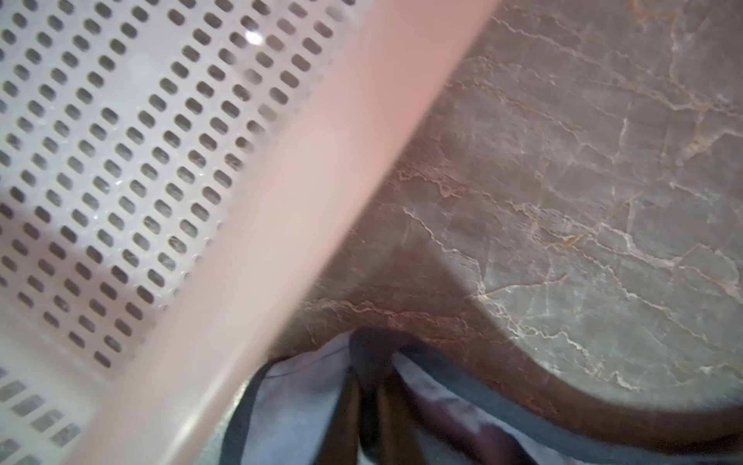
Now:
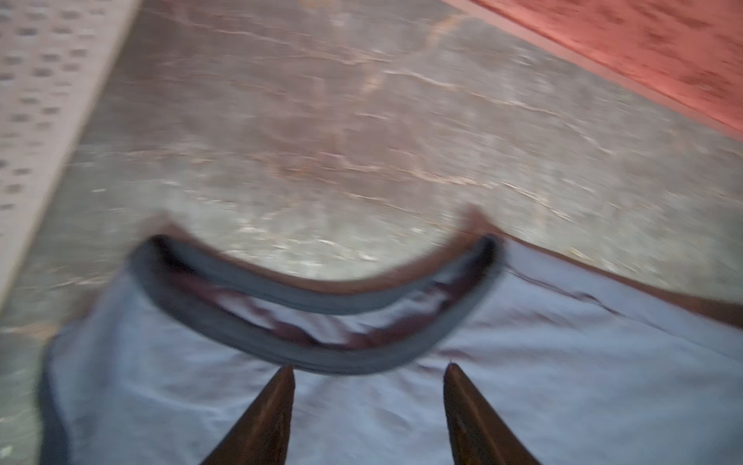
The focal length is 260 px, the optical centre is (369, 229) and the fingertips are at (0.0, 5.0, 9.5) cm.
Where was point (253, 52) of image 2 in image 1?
[549, 67]
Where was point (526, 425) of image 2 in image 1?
out of view
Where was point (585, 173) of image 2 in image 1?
out of view
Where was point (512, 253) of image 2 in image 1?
out of view
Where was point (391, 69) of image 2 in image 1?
[734, 129]
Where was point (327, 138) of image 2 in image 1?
[616, 206]
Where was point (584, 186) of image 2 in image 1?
out of view
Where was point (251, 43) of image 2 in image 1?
[549, 54]
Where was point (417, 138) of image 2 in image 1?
[740, 237]
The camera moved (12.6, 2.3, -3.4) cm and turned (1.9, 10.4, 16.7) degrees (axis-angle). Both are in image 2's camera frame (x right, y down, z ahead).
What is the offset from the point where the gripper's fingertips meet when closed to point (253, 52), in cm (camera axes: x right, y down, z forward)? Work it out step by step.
Match in image 1: (549, 67)
Lens distortion: small
Corrected for the turn = (549, 67) rotated by (-1.9, -10.4, -16.7) degrees = (439, 58)
Shift in x = 439 - 253 = 186 px
Pixels from centre = 439 - 369 = 70 px
Depth = (focal length · move right - pixels from centre · move ahead) / shift = (260 · 12.6 - 70 · (-3.4)) / 186 = (3276 - (-238)) / 186 = 3514 / 186 = 18.9 cm
Right of the camera ≈ -8.4 cm
Down from the camera ≈ -12.1 cm
Offset = (right, down, depth) - fingertips = (-8.4, -12.1, 18.9) - (0.0, 5.0, 9.5) = (-8.4, -17.1, 9.4) cm
Between the fingers? no
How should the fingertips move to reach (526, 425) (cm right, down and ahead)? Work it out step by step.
Match in image 1: out of view, so can't triangulate
Depth by eye ≈ 20.6 cm
Right of the camera ≈ 12.5 cm
Down from the camera ≈ 14.5 cm
Offset = (right, down, depth) - fingertips = (12.5, 14.5, 20.6) - (0.0, 5.0, 9.5) = (12.5, 9.5, 11.1) cm
Between the fingers? no
